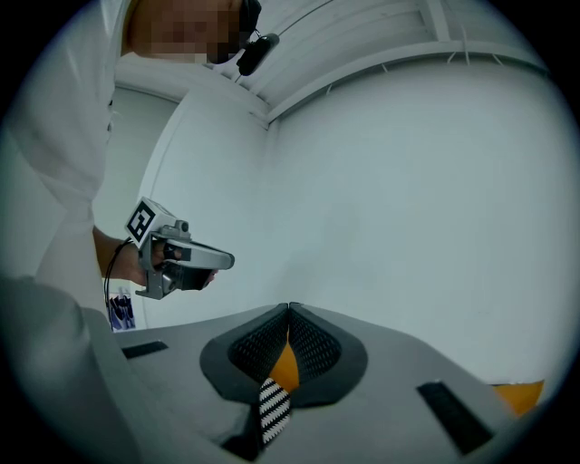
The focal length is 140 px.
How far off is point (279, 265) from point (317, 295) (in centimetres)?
38.9

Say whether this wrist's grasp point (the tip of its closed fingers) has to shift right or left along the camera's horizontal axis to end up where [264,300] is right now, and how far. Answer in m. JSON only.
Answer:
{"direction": "left", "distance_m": 0.234}

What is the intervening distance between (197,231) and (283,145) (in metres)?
1.191

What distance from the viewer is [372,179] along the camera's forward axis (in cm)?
69.8

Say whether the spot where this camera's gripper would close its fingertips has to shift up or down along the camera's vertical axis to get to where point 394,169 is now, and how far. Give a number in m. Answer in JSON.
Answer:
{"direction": "up", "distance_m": 0.417}

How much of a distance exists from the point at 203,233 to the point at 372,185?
1.282m

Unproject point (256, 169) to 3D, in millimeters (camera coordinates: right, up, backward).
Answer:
(-384, 706, -1370)

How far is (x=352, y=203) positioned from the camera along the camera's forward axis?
0.768 m

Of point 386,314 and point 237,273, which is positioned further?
point 237,273

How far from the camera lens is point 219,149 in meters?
1.109

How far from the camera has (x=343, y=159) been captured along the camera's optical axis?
33.19 inches

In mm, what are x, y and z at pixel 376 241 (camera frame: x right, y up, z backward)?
(442, -36, -649)

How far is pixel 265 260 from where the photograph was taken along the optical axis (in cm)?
117.6

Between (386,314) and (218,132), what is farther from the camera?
(218,132)

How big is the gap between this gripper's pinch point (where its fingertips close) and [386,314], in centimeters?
73.4

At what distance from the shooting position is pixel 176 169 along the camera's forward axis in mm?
874

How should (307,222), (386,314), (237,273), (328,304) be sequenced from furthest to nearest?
(237,273) → (307,222) → (328,304) → (386,314)

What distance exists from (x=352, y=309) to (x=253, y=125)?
1.988 metres

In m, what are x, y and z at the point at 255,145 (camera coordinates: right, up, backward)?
(-0.410, 1.001, -1.355)

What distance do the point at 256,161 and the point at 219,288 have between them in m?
1.331

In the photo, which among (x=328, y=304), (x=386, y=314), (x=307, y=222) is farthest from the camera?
(x=307, y=222)

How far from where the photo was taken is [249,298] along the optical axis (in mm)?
1253

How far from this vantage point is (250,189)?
4.353 feet

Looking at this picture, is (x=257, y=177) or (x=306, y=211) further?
(x=257, y=177)

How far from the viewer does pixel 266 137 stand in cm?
144.7

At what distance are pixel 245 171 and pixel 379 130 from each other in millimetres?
1211

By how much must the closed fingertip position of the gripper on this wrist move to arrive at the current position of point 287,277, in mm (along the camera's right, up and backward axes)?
(-22, -269, -887)
